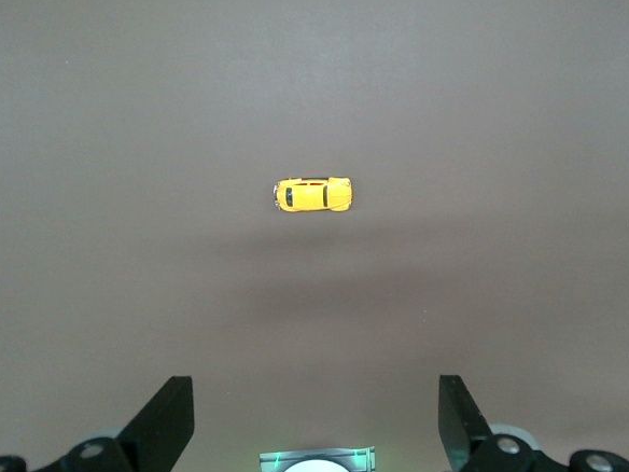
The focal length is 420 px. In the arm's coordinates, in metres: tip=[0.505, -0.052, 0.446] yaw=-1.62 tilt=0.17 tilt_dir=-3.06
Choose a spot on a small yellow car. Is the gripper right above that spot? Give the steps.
Small yellow car: at (312, 193)
Where the gripper would land: (328, 191)
Gap right in the image ≈ -0.022 m
Gap up in the image ≈ -0.001 m
Image right, in the arm's axes = (cos(yaw), sin(yaw)) = (cos(-1.62), sin(-1.62)) = (-0.049, -0.999)
Image up, in the arm's axes = (-sin(yaw), cos(yaw)) = (0.999, -0.049)
Move = gap right · image right + gap up · image up = -0.022 · (-0.049, -0.999) + (-0.001) · (0.999, -0.049) = (0.000, 0.022) m
Target = tip + move = (0.505, -0.052) + (0.000, 0.022) = (0.505, -0.030) m
Length of the move = √(0.000² + 0.022²) = 0.022 m
Lined up (within 0.02 m)? 0.022 ≥ 0.02, so no
